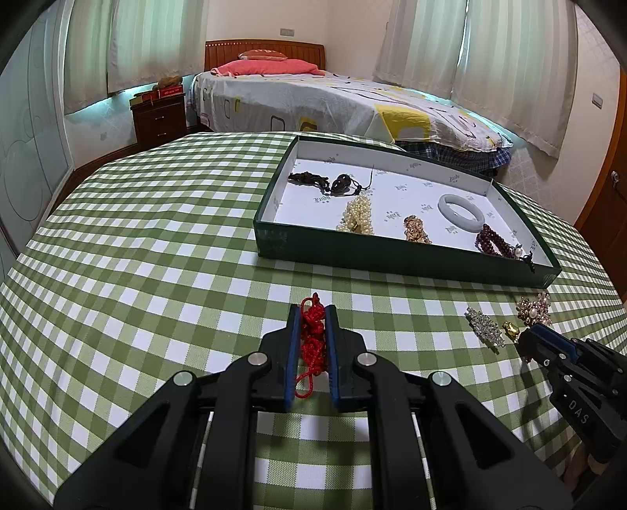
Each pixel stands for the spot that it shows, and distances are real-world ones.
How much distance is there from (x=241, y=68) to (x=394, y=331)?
205.7 cm

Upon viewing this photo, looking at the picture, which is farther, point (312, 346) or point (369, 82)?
point (369, 82)

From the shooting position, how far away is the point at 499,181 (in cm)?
128.0

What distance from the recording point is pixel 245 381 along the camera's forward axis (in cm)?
6.3

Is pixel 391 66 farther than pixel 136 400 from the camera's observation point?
Yes

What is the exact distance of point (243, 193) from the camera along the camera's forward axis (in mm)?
249

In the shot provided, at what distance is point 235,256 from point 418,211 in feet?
0.660

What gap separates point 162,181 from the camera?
26.6 centimetres

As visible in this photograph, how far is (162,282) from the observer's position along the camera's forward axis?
0.155 meters

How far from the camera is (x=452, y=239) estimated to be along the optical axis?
224 mm

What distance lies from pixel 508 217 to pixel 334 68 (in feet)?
8.861

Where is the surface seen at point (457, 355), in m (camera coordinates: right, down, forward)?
(0.099, 0.070, 0.133)

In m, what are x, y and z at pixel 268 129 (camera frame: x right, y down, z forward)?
(-0.163, -0.453, 0.791)

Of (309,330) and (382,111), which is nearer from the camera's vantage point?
(309,330)

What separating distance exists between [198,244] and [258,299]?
0.078 metres

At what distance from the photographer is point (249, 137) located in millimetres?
374

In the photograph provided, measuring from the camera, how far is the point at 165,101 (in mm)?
1313

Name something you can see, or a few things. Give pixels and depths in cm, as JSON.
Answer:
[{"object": "red knot charm", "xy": [312, 341], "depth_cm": 10.8}]
